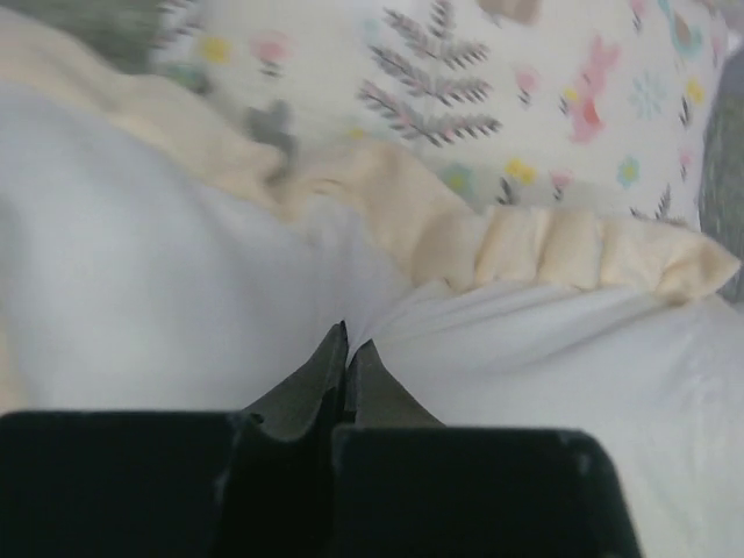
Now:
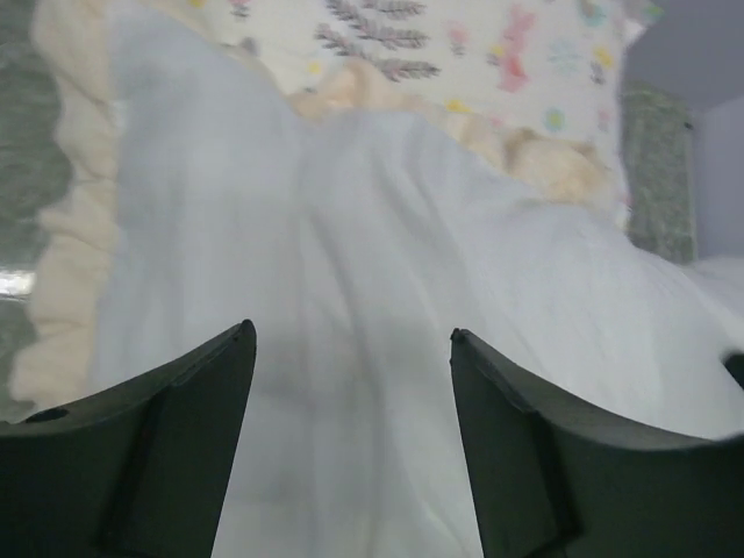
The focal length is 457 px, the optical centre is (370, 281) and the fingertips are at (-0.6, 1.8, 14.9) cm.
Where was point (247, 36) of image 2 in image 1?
[277, 99]
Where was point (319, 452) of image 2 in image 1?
out of view
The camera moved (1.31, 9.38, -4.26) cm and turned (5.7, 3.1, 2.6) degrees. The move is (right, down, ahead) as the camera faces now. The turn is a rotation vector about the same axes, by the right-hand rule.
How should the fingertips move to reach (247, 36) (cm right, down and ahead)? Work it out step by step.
In image 1: (277, 99)
Lens distortion: small
Without the rotation = (277, 99) rotated by (-5.7, -3.1, -2.6) degrees = (247, 153)
Disparity in y = 153 - 36 = 117 px
Pixels from centre = 153 - 281 = -128 px
Depth = (focal length × move down - pixels from centre × move ahead) / disparity = (457 × 9.38 - (-128) × (-4.26)) / 117 = (4286.66 - 545.28) / 117 = 3741.38 / 117 = 32.0 cm
Right of the camera ≈ -8.7 cm
Down from the camera ≈ -17.4 cm
Offset = (right, down, depth) - fingertips = (-8.7, -17.4, 32.0) - (-0.6, 1.8, 14.9) = (-8.1, -19.2, 17.1) cm
Is that point where the fingertips would close? no
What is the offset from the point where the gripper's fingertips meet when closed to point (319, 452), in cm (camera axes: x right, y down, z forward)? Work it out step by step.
In image 1: out of view, so can't triangulate
Depth ≈ 22.5 cm
Right of the camera = (x - centre x) × depth / focal length = (319 - 370) × 22.5 / 457 = -2.5 cm
Down from the camera = (y - centre y) × depth / focal length = (452 - 281) × 22.5 / 457 = 8.4 cm
Offset = (right, down, depth) - fingertips = (-2.5, 8.4, 22.5) - (-0.6, 1.8, 14.9) = (-1.9, 6.6, 7.6) cm
Is that point where the fingertips would close? no
